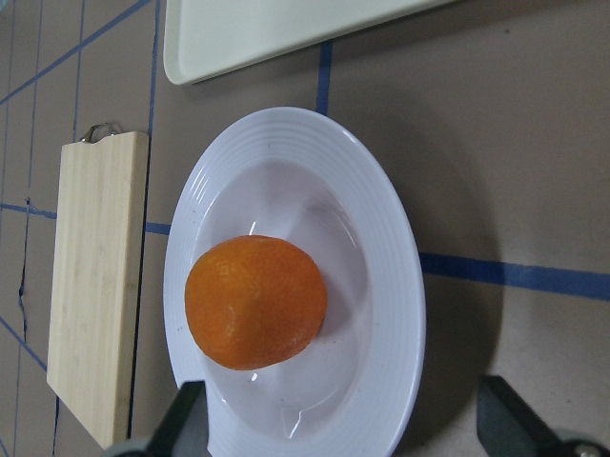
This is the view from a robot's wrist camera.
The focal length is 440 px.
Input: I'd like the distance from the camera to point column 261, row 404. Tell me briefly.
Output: The depth is 274 millimeters.
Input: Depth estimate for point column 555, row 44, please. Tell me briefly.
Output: It's roughly 180 millimeters from the lens.
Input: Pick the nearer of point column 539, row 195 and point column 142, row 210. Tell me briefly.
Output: The closer one is point column 539, row 195.
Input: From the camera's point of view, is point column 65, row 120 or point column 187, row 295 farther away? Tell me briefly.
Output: Point column 65, row 120 is the farther one.
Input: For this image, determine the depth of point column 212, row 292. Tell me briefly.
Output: Maybe 220 millimeters.
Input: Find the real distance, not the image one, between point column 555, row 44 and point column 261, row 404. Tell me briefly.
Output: roughly 244 millimeters
